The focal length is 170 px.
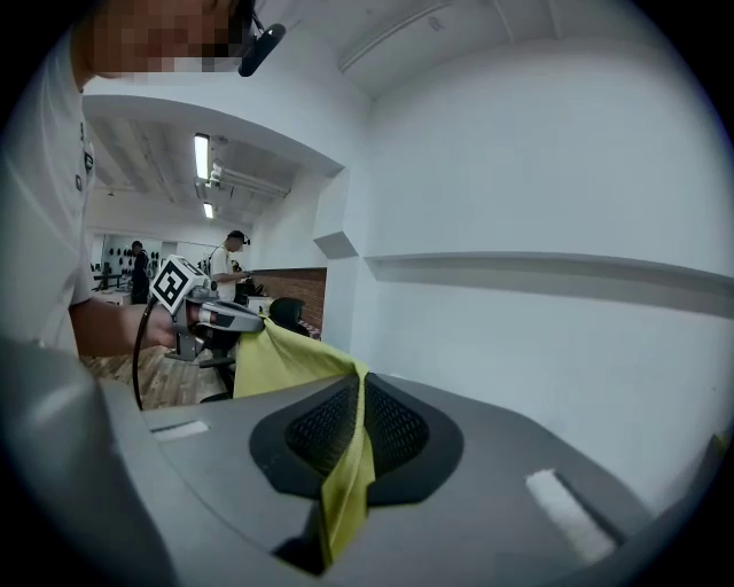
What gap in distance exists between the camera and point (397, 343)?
112.6cm

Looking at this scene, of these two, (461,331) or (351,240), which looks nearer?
(461,331)

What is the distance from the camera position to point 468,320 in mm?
821

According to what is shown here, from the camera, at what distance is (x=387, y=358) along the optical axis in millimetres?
1179

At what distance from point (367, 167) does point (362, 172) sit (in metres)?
0.076

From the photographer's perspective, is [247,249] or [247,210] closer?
[247,210]

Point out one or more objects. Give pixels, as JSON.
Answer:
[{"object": "cloth", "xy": [345, 471]}]

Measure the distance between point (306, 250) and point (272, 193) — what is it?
1.801 m

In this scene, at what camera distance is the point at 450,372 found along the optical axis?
861 millimetres

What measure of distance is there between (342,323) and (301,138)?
51.53 inches

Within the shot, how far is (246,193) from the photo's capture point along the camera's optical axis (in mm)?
3081

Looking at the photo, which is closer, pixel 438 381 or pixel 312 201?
pixel 438 381

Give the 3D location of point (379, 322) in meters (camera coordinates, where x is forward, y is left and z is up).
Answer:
(1.251, -0.086, -0.239)

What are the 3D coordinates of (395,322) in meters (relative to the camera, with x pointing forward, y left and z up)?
(1.152, -0.188, -0.221)

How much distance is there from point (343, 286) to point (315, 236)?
45.2 cm

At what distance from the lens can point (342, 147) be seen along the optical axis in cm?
107.2

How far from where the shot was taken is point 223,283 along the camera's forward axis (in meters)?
1.652

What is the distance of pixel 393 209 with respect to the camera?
1.004 metres
